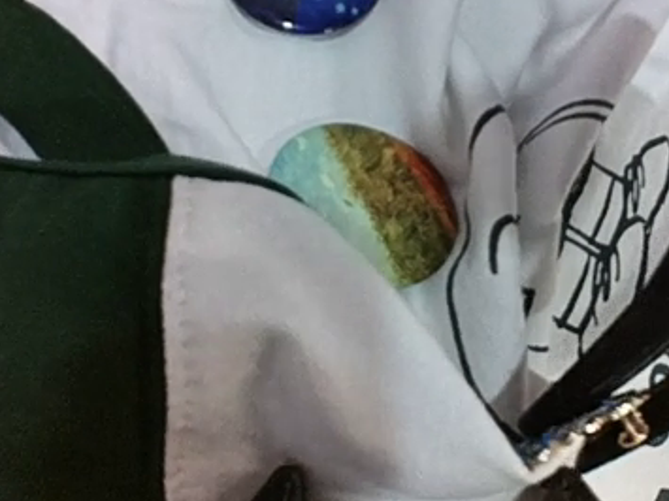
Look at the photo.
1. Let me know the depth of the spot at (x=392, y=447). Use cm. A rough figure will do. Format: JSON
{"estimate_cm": 10}
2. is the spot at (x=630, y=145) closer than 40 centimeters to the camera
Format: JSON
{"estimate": true}
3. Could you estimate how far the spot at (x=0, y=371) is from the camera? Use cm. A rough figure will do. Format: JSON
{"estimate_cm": 14}
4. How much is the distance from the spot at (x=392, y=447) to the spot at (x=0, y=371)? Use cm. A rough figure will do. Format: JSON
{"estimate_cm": 10}
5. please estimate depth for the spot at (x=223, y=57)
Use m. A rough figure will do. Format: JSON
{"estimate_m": 0.15}
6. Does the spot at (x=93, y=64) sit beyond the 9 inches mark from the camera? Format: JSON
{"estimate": false}
